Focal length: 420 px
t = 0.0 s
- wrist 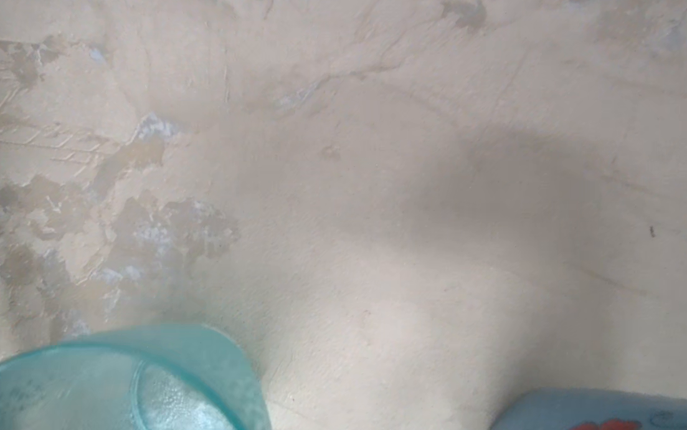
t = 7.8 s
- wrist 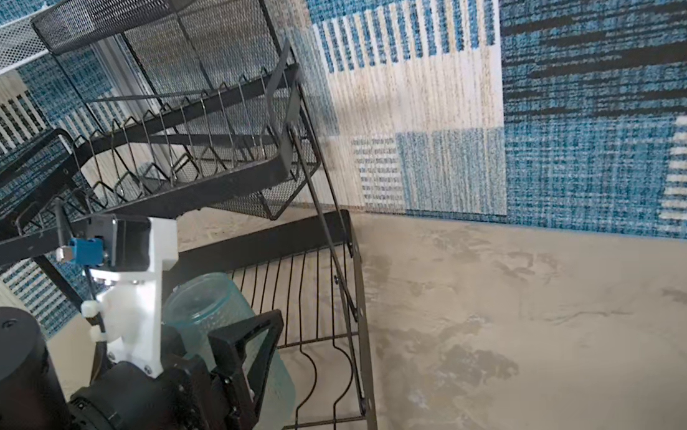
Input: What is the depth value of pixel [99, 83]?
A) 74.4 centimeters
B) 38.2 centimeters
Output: A) 74.4 centimeters
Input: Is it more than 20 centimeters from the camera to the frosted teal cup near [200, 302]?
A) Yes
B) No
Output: A) Yes
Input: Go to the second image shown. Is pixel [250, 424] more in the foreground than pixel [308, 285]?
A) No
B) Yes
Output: B) Yes
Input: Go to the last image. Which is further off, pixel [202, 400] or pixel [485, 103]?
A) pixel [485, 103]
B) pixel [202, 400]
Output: A) pixel [485, 103]
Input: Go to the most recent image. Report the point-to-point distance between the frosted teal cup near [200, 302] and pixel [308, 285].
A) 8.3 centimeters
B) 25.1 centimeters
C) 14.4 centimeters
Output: B) 25.1 centimeters
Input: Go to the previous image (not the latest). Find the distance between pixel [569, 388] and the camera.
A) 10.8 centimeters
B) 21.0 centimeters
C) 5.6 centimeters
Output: B) 21.0 centimeters
